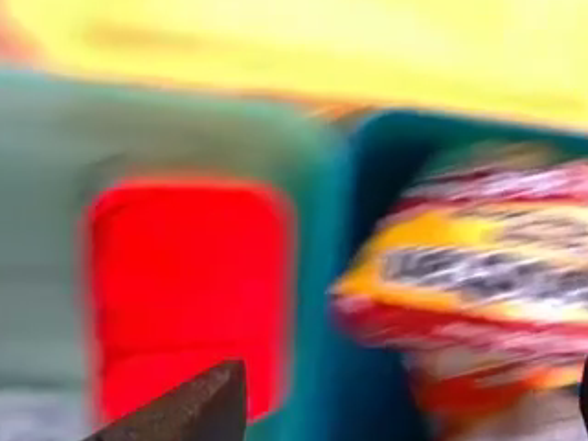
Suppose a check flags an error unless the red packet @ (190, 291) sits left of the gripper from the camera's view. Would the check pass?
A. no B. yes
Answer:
B
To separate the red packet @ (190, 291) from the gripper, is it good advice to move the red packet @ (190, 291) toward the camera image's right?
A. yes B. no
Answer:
B
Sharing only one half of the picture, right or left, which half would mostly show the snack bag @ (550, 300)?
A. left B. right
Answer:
B
